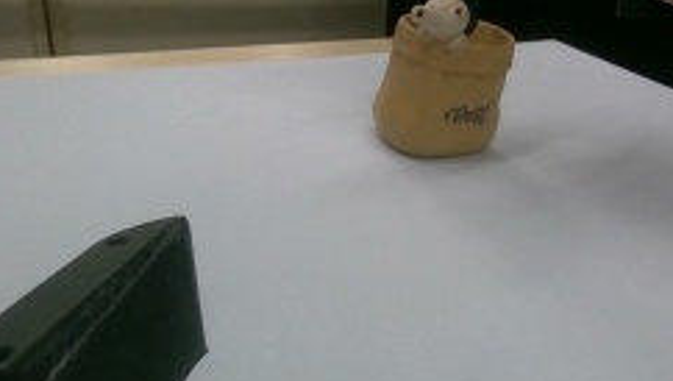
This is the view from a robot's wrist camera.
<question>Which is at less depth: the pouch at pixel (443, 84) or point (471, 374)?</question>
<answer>Point (471, 374)</answer>
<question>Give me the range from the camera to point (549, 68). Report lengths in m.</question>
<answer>Approximately 0.595 m</answer>
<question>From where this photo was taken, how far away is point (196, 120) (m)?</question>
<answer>Approximately 0.395 m</answer>
